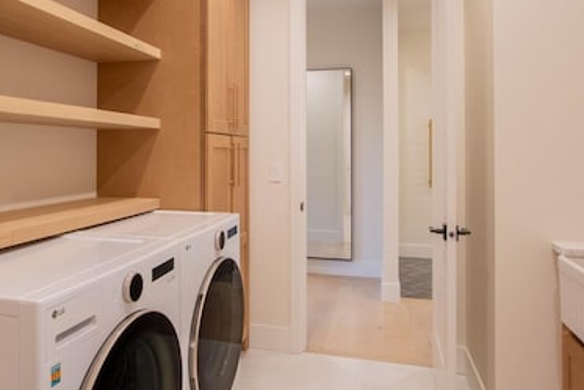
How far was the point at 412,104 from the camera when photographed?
17.0 feet

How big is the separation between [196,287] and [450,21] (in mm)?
1482

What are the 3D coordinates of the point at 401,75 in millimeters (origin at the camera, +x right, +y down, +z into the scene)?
(1212, -1360, 5156)

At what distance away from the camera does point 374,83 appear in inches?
182

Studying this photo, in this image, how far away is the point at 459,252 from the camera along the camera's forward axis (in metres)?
2.72

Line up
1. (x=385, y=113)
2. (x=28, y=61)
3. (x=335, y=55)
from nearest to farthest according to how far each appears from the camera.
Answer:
(x=28, y=61) < (x=385, y=113) < (x=335, y=55)

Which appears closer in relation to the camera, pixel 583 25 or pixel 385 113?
pixel 583 25

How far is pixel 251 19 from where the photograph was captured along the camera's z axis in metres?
2.76

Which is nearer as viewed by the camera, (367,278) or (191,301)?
(191,301)

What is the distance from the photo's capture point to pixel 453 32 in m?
1.94

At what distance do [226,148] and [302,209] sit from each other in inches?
28.5

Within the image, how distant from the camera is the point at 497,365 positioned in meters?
2.08

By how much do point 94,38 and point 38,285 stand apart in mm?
1087

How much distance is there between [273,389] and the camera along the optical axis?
8.07ft

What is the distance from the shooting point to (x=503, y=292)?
2.05m

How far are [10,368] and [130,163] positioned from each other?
139 centimetres

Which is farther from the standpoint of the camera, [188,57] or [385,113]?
[385,113]

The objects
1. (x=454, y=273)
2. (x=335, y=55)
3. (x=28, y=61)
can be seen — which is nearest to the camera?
(x=28, y=61)

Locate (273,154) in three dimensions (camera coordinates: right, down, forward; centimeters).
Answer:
(-13, -26, 283)

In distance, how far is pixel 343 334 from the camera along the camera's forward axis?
3.24 m

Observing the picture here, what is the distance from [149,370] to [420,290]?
337cm

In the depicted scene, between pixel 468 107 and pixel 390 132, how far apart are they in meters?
1.25

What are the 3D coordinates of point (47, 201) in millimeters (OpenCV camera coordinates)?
(-1034, 26, 1815)
